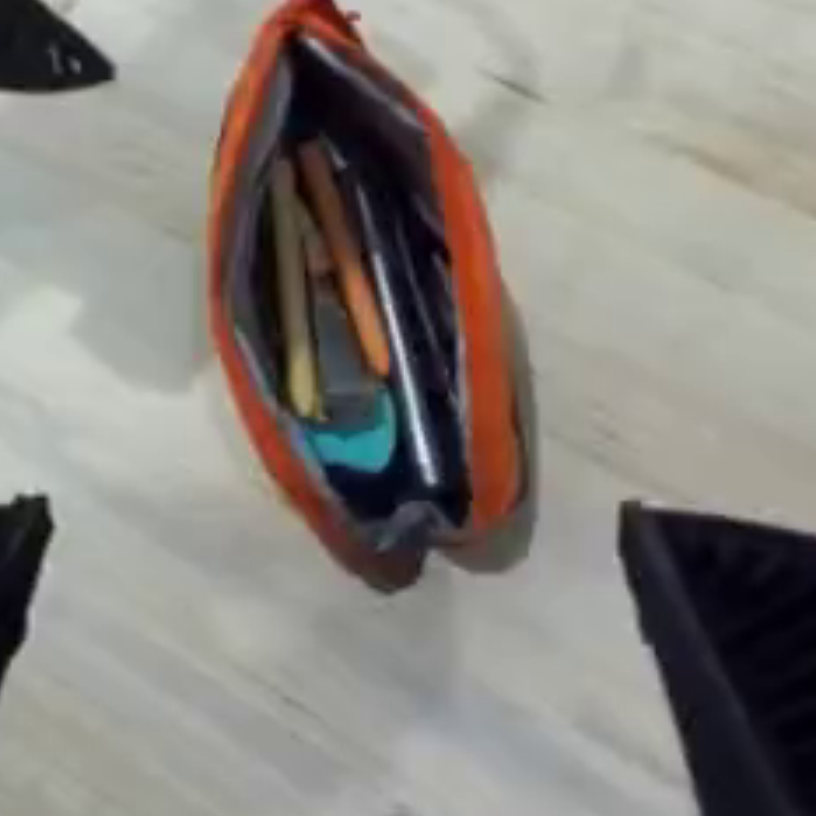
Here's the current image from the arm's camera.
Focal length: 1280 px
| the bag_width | 98 millimetres |
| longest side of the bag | 216 millimetres |
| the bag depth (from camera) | 491 millimetres |
